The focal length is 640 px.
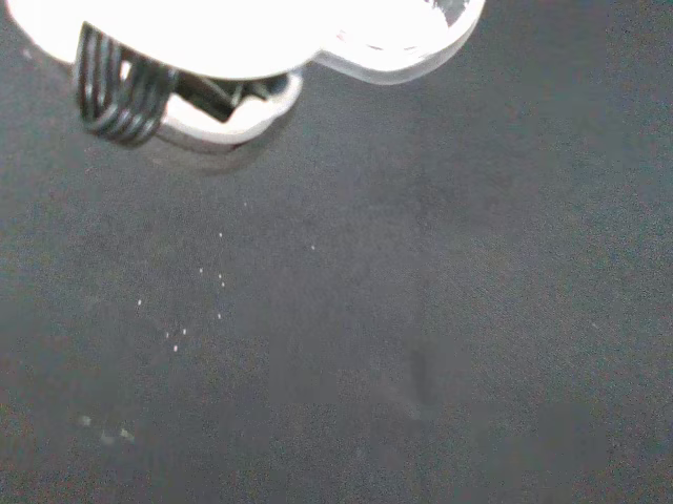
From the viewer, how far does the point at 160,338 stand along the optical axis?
0.228 m

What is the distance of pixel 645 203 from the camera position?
28.1 centimetres

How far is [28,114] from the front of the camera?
265mm

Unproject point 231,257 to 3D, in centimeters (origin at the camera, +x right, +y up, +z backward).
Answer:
(-4.1, -0.2, -24.5)

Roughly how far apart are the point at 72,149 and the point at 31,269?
0.054 metres

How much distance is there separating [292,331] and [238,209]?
0.056 metres

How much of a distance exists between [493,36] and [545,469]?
205 mm

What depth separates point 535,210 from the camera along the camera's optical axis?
27.2cm

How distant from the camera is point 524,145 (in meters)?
0.288

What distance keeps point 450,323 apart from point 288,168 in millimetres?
92

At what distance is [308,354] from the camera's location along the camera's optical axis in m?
0.231

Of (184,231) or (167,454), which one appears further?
(184,231)

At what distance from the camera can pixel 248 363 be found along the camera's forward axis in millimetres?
227

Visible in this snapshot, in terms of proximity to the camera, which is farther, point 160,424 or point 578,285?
point 578,285

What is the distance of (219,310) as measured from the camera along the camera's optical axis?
23.5 cm

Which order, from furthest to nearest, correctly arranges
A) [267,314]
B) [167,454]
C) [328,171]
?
[328,171] > [267,314] > [167,454]

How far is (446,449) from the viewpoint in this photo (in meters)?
0.222

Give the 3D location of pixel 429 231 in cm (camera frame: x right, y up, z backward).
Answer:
(3.7, 0.9, -26.1)

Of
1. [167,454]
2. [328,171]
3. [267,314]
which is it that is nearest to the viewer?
[167,454]

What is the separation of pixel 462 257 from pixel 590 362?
61mm

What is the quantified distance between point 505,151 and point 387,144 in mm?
53

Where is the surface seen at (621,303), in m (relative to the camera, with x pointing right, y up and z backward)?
(0.112, -0.020, -0.256)
